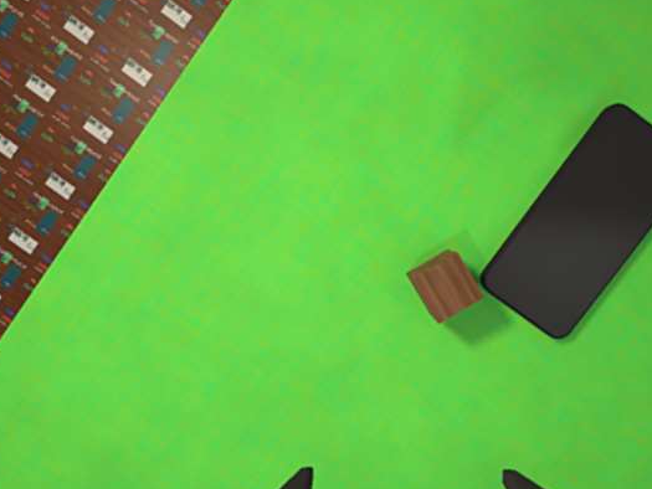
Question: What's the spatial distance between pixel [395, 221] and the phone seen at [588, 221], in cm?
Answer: 12.2 cm

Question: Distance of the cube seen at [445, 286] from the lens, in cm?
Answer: 30.1 cm

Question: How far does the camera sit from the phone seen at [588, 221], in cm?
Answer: 31.9 cm

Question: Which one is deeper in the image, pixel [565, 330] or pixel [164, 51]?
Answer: Pixel [164, 51]

